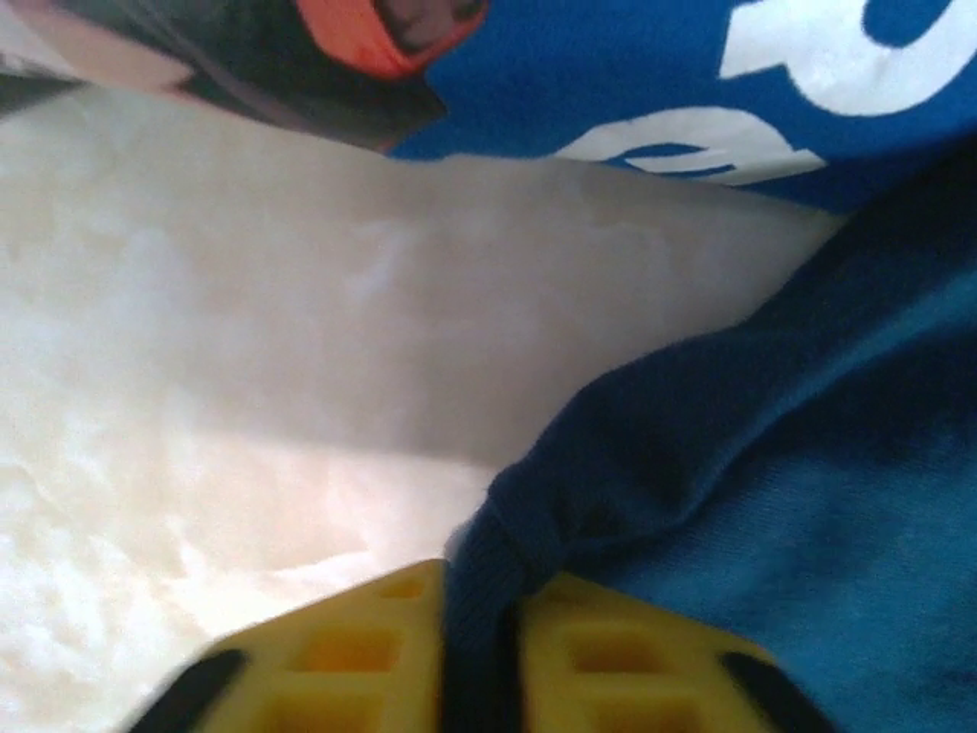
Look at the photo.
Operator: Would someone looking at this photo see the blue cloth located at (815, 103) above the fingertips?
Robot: Yes
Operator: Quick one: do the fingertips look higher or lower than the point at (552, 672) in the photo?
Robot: Higher
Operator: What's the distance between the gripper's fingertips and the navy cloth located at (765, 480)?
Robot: Approx. 4.8 centimetres
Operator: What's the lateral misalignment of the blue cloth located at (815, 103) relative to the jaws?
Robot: 3.7 centimetres right
